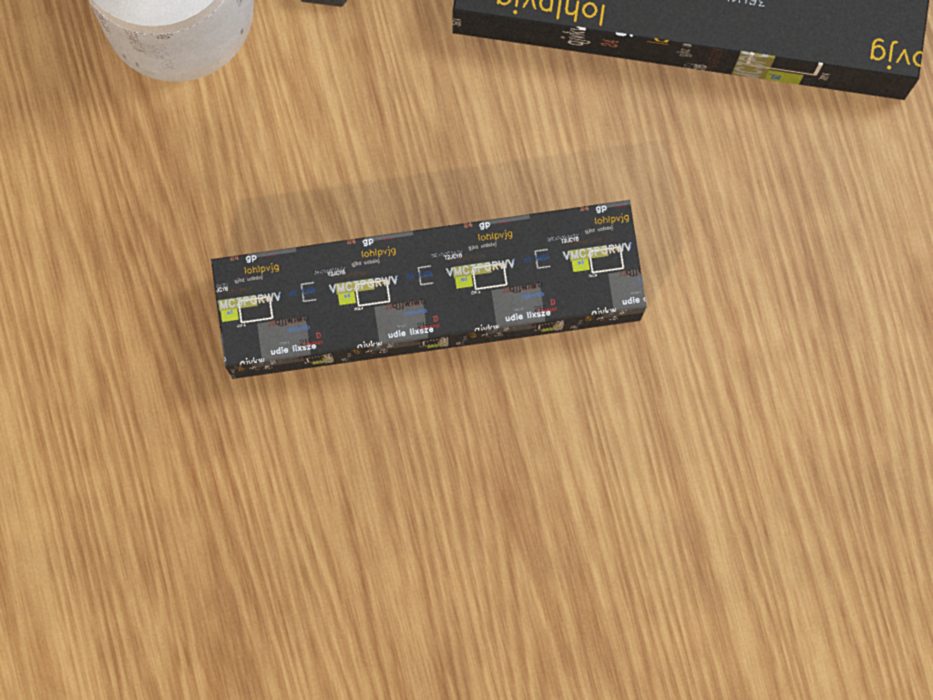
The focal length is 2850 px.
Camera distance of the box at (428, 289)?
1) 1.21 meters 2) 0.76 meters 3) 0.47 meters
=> 1)
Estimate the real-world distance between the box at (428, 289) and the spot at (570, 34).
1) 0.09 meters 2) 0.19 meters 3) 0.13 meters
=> 3)
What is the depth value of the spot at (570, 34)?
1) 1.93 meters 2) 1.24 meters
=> 2)
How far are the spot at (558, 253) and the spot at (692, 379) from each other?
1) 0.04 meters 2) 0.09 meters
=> 2)
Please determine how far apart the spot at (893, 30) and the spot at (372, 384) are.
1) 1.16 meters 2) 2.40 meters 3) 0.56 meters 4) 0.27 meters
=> 4)
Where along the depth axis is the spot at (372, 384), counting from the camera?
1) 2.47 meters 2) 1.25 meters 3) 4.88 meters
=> 2)
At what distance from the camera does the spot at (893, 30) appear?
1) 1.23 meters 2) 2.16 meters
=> 1)
